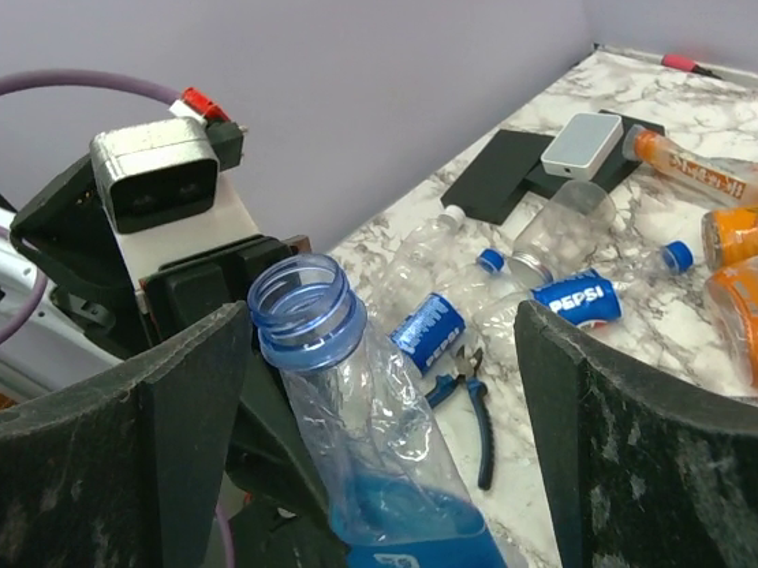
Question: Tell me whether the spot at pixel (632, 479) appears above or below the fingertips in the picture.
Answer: below

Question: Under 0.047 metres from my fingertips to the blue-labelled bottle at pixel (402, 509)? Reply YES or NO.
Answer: NO

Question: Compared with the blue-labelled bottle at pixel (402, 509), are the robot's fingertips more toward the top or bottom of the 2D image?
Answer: top

